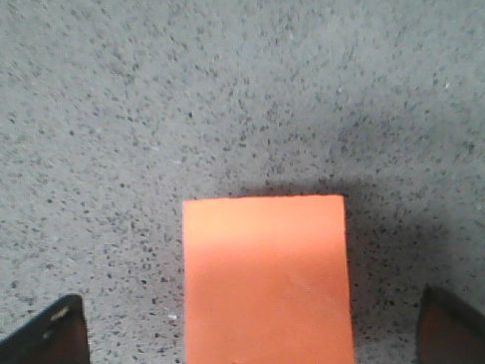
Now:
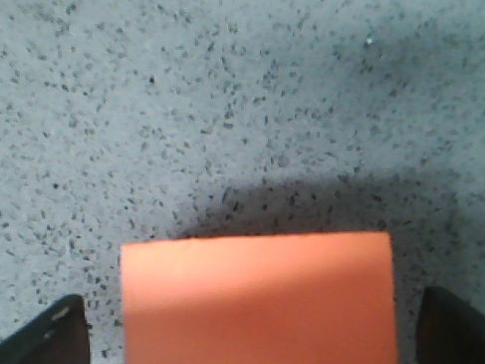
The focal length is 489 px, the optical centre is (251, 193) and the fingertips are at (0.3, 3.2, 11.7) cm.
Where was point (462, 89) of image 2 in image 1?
[404, 122]
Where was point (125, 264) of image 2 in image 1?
[185, 214]
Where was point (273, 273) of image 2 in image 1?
[273, 219]
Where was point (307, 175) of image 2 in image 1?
[297, 179]
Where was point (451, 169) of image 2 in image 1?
[397, 175]
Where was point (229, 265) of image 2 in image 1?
[247, 214]
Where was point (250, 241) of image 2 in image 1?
[260, 200]
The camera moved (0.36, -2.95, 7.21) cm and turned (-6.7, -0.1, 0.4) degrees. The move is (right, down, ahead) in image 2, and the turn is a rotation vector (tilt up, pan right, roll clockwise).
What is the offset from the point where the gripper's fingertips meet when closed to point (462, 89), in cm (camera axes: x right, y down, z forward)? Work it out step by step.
Match in image 1: (404, 122)
Lens distortion: small
Corrected for the turn = (404, 122) rotated by (6.7, 0.1, -0.4) degrees = (408, 61)
Parallax in x = 408 − 462 = -54 px
Pixels from centre = 408 − 251 = 157 px
Depth = (focal length × move right − pixels from centre × move ahead) / parallax = (489 × 0.36 − 157 × 7.21) / (-54) = (176.04 − 1131.97) / (-54) = -955.93 / (-54) = 17.7 cm
Right of the camera = (x − centre x) × depth / focal length = (462 − 251) × 17.7 / 489 = 7.6 cm
Down from the camera = (y − centre y) × depth / focal length = (89 − 193) × 17.7 / 489 = -3.8 cm
Offset = (right, down, depth) − fingertips = (7.6, -3.8, 17.7) − (0.3, 3.2, 11.7) = (7.3, -7.0, 6.0) cm
Is that point where the fingertips would close? no
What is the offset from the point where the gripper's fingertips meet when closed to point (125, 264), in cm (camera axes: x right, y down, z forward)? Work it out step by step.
Match in image 1: (185, 214)
Lens distortion: small
Corrected for the turn = (185, 214) rotated by (6.7, 0.1, -0.4) degrees = (186, 157)
Parallax in y = 157 − 264 = -107 px
Pixels from centre = 157 − 193 = -36 px
Depth = (focal length × move down − pixels from centre × move ahead) / parallax = (489 × (-2.95) − (-36) × 7.21) / (-107) = (-1442.55 − (-259.56)) / (-107) = -1182.99 / (-107) = 11.1 cm
Right of the camera = (x − centre x) × depth / focal length = (125 − 251) × 11.1 / 489 = -2.9 cm
Down from the camera = (y − centre y) × depth / focal length = (264 − 193) × 11.1 / 489 = 1.6 cm
Offset = (right, down, depth) − fingertips = (-2.9, 1.6, 11.1) − (0.3, 3.2, 11.7) = (-3.2, -1.6, -0.6) cm
Is that point where the fingertips would close? no
